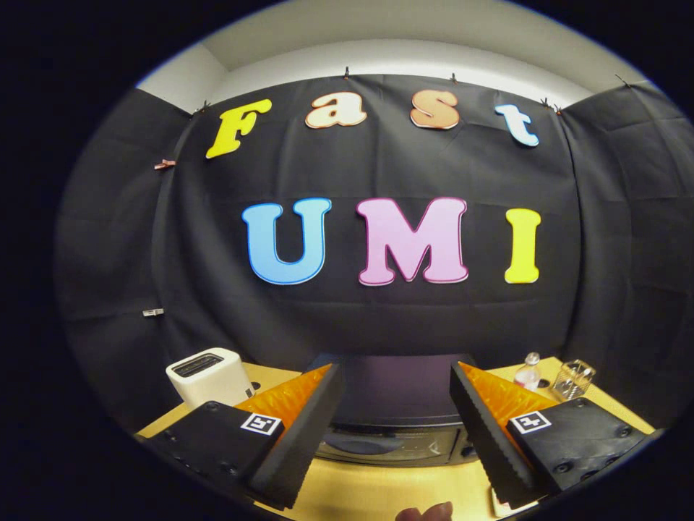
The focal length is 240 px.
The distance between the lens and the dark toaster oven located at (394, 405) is 26.6 centimeters.
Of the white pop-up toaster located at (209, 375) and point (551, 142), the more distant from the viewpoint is point (551, 142).
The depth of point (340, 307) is 72.0 centimeters.
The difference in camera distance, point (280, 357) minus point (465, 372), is 64.6 centimeters.
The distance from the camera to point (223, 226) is 77.6 centimeters.
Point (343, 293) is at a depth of 72.0 centimeters.
